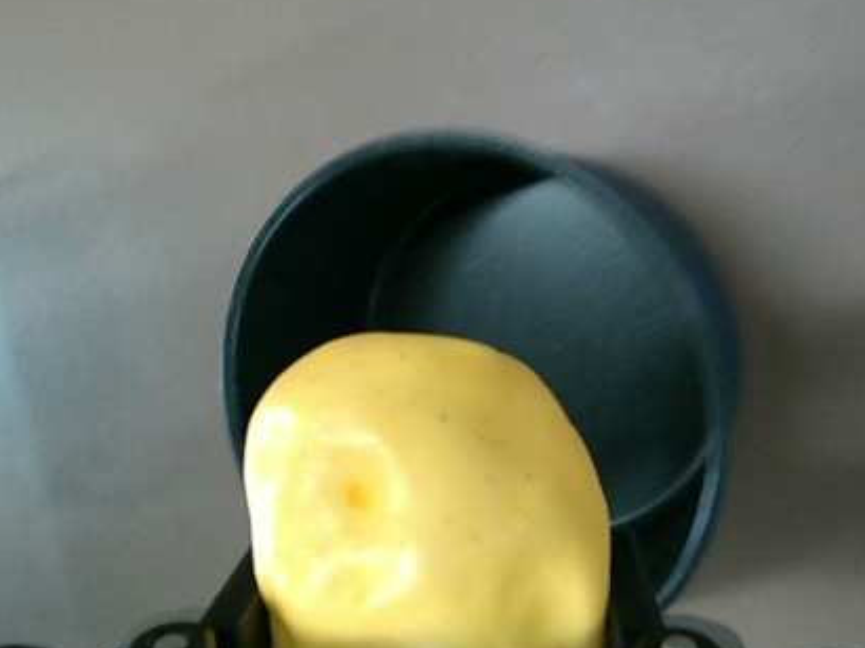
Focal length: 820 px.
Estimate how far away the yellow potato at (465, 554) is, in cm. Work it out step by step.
Real span ≈ 5.7 cm
Endpoints: (255, 554), (607, 554)
Apparent span = 607 − 255 = 352 px
Depth = focal length × real span ÷ apparent span = 820 × 5.7 ÷ 352 = 13.3 cm
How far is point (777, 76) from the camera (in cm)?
27.7
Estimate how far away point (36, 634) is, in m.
0.462
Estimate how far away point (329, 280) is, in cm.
30.6
